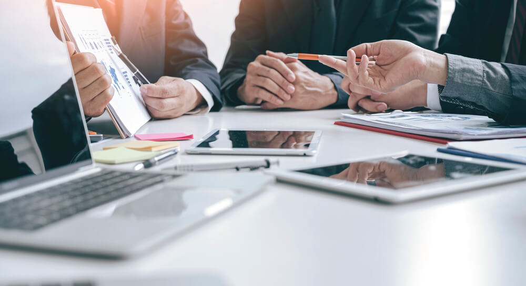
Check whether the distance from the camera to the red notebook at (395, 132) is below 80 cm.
No.
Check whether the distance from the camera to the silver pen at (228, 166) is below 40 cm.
No.
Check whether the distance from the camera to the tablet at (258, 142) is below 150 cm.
Yes.
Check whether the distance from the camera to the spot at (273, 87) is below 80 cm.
No.
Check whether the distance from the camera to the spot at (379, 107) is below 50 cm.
No.
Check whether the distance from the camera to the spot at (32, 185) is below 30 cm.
No.
